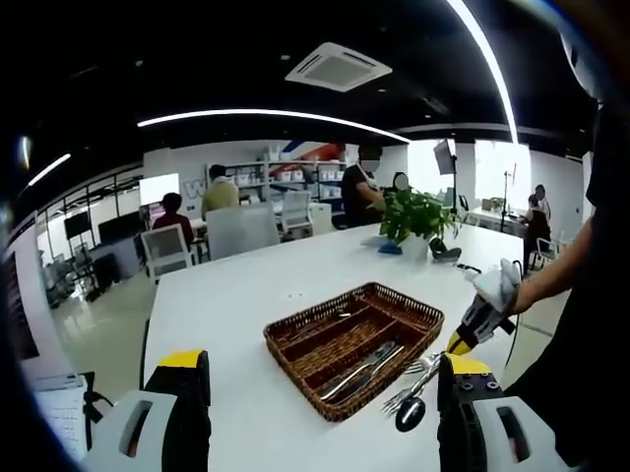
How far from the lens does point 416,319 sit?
0.48 metres

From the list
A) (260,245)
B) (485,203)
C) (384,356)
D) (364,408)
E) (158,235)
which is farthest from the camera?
(485,203)

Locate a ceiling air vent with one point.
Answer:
(338, 67)

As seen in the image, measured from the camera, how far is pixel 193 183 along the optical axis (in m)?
3.83

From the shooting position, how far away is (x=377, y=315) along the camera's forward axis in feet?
1.58

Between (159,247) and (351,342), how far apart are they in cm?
194.6

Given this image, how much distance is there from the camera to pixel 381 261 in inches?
35.61

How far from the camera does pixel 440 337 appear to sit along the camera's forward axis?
16.33 inches

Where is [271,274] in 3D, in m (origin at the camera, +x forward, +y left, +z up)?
(0.810, 0.220, -0.083)

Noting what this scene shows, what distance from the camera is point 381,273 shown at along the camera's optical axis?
2.554 ft

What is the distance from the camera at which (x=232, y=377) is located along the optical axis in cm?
32.8

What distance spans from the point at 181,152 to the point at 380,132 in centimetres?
489.9

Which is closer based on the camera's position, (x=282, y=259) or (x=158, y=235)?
(x=282, y=259)

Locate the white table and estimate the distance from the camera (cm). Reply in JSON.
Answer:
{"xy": [246, 295], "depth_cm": 65.4}

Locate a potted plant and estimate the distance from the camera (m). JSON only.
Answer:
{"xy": [417, 218], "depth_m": 0.787}

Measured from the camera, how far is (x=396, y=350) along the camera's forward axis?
0.39 m

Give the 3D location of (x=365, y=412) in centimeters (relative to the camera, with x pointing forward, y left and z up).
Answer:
(26.8, -6.6, -26.4)

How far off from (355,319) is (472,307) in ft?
0.88

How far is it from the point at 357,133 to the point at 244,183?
11.223 feet

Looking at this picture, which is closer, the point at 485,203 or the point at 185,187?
the point at 485,203
